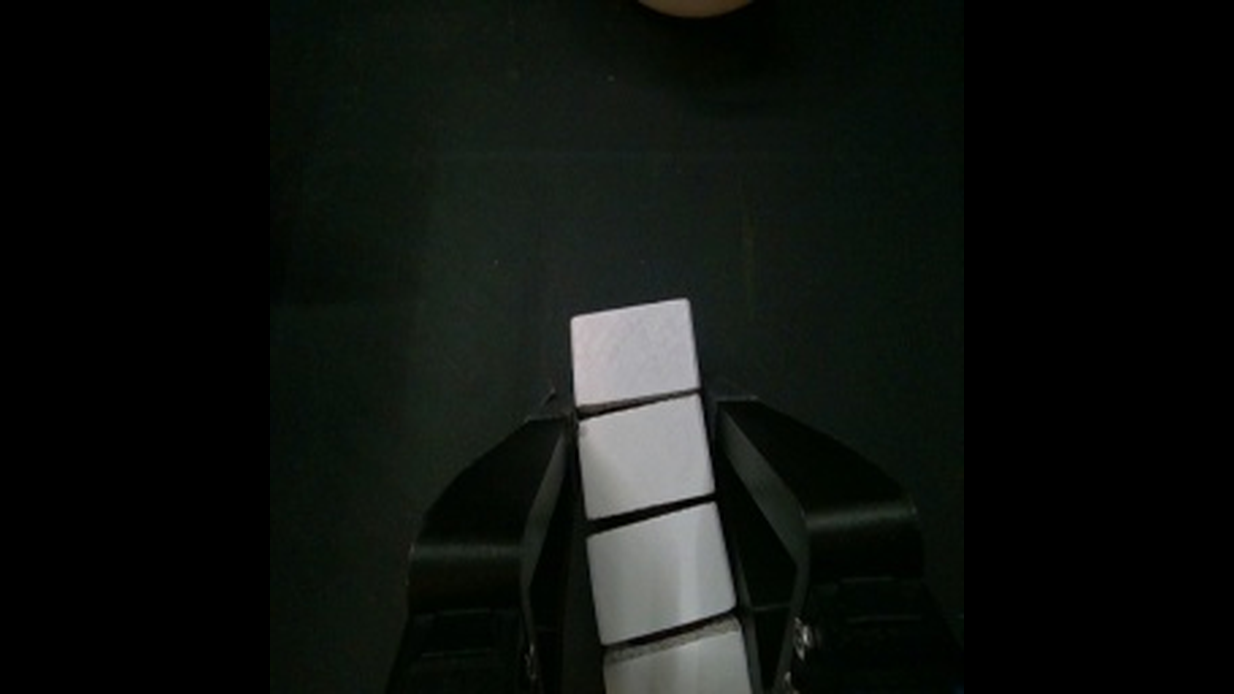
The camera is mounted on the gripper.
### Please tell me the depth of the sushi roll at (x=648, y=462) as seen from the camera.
It's roughly 11.5 centimetres from the lens.

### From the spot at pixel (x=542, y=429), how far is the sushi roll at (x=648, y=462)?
2.9 centimetres or so.

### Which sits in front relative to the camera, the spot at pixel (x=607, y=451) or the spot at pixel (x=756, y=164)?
The spot at pixel (x=607, y=451) is the nearer one.

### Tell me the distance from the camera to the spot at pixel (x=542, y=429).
10.7 centimetres.

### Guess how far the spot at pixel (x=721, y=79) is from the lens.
That's 17.4 centimetres.

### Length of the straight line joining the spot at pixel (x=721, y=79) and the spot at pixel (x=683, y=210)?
4.7 centimetres or so.

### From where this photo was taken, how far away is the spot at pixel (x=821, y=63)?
Around 17.0 centimetres.

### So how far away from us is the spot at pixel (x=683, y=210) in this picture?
It's about 16.3 centimetres away.

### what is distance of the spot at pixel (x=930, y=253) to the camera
Depth: 14.9 centimetres.

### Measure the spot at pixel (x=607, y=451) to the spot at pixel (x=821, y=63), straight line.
Approximately 14.7 centimetres.

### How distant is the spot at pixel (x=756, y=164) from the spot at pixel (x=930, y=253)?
It's about 6.5 centimetres.

